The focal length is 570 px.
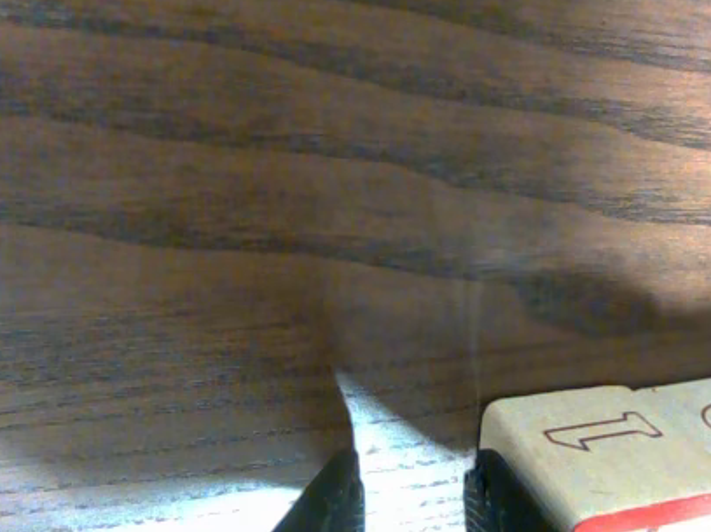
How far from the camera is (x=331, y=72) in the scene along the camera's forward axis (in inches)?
3.09

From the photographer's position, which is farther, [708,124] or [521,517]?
[708,124]

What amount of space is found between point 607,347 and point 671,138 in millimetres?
38

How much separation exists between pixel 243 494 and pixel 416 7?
0.079m

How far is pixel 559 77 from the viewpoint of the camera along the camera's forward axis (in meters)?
0.084

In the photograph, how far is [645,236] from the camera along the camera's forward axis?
95 millimetres

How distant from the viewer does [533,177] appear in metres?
0.088

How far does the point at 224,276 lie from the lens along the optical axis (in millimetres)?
84

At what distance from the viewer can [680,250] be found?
0.097 metres

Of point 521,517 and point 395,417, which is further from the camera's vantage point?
point 395,417

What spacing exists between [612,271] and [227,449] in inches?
2.80

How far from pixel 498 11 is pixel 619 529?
0.075 metres

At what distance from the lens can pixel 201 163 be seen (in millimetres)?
79

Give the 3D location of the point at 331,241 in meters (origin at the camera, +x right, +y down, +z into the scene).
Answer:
(-0.003, -0.004, 0.085)

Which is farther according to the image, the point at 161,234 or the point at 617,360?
the point at 617,360

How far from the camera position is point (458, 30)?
0.262 ft

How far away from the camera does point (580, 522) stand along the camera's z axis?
7.2cm

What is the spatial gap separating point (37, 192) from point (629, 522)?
0.294 ft

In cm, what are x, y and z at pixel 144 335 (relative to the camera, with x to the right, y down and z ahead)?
(-3.0, 1.0, 8.4)

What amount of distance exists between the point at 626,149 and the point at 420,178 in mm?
36

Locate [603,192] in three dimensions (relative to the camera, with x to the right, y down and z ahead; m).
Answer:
(0.041, -0.012, 0.091)
